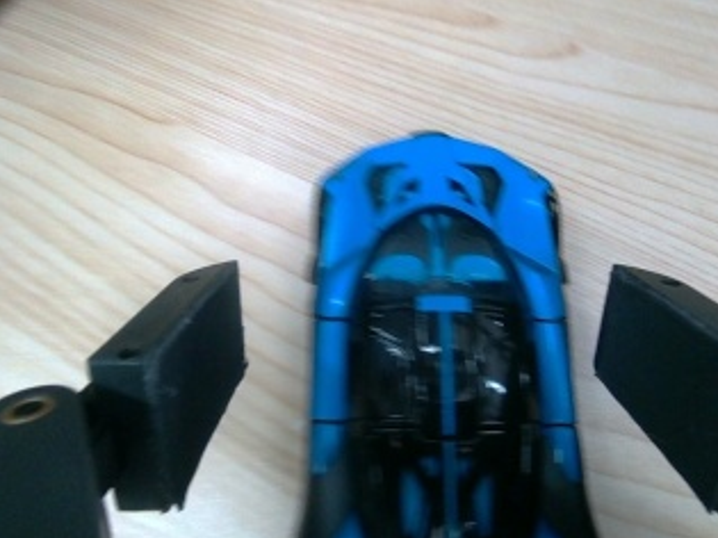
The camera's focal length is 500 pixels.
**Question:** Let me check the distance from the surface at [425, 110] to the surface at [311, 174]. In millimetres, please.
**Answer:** Estimated: 47 millimetres.

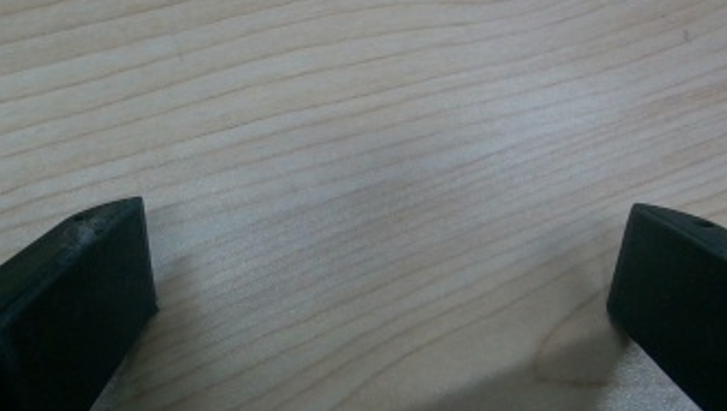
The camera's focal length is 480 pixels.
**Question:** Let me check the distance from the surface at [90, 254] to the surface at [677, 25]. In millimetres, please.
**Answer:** Estimated: 153 millimetres.

